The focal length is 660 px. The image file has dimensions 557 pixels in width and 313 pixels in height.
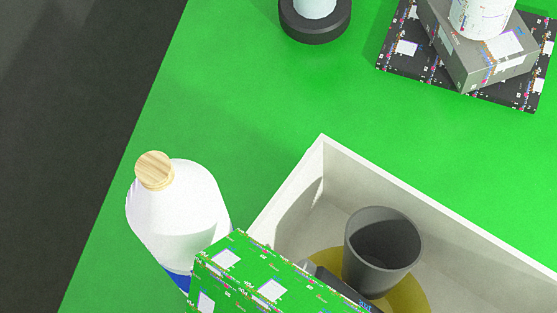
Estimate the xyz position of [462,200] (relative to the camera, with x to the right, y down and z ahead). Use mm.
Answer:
(234, 56, 835)

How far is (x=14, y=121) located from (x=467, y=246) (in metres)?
0.65

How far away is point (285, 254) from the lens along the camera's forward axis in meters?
0.81

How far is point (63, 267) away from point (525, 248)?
81.4 centimetres

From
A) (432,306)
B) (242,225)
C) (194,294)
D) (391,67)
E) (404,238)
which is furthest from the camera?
(391,67)

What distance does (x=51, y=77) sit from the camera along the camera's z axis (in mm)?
1023

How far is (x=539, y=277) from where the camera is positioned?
2.081ft

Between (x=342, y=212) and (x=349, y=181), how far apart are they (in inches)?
4.08

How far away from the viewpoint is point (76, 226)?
48.36 inches

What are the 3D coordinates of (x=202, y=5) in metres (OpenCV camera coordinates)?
(-0.115, -0.227, 0.989)

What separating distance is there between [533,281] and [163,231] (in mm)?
365

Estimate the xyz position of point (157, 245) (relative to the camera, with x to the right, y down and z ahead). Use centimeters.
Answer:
(-10.8, 8.0, 58.7)

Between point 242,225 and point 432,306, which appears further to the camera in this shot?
point 242,225

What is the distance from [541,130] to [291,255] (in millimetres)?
371

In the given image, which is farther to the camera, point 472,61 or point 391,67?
point 391,67

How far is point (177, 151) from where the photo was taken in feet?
2.91

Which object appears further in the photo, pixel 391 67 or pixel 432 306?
pixel 391 67

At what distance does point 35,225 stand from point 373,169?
25.43 inches

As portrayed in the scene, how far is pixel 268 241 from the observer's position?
0.73 meters

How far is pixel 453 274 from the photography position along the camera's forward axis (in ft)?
2.53

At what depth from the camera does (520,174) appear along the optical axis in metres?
0.84

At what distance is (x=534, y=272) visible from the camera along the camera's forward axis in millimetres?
632

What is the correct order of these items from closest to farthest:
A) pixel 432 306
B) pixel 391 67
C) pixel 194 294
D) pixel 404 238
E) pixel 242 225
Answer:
1. pixel 194 294
2. pixel 404 238
3. pixel 432 306
4. pixel 242 225
5. pixel 391 67
